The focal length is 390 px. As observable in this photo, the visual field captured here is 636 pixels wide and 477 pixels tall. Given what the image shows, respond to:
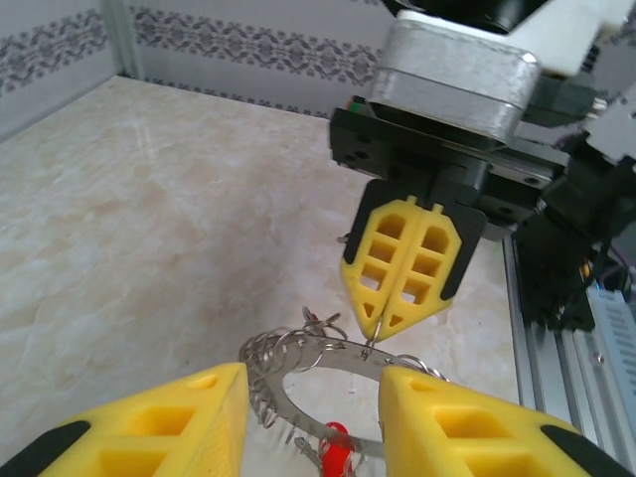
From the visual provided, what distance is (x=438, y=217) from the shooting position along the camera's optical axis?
0.16 metres

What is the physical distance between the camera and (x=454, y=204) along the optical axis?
160 mm

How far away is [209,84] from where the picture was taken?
31.10 inches

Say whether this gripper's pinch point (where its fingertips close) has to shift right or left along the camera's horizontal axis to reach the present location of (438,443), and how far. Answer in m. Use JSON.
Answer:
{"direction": "right", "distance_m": 0.019}

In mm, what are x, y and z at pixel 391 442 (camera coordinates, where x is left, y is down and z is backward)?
(-17, 43, -83)

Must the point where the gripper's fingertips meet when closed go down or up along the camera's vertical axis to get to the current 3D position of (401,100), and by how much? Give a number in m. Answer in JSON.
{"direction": "up", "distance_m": 0.074}

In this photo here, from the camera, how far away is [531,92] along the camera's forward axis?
10.3 cm

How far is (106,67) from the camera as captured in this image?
2.505 ft

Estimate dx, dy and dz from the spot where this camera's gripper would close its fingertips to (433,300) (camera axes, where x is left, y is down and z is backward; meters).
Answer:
(-0.051, -0.009, -0.071)

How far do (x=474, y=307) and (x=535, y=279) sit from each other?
0.09 meters

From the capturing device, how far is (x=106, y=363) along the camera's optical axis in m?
0.34

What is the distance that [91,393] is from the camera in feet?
1.04

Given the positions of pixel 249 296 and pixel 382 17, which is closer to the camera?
pixel 249 296

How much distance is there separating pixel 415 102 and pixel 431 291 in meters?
0.08

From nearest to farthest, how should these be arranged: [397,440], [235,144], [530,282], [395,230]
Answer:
1. [397,440]
2. [395,230]
3. [530,282]
4. [235,144]

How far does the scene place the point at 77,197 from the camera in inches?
19.14

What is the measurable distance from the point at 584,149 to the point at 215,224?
0.40m

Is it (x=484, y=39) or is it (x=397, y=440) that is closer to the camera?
(x=397, y=440)

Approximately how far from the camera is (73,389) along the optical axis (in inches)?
12.46

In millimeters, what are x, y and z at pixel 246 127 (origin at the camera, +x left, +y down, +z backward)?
(106, -188, -643)

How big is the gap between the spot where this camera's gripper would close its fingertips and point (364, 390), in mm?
264

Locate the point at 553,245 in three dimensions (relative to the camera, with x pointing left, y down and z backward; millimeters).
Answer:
(-262, 5, -420)

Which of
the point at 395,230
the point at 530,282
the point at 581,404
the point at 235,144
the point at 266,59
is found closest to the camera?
the point at 395,230

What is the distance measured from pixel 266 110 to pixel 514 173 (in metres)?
0.58

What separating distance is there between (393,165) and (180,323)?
0.28 m

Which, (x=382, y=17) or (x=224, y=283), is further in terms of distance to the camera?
(x=382, y=17)

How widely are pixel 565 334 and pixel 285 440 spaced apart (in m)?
0.30
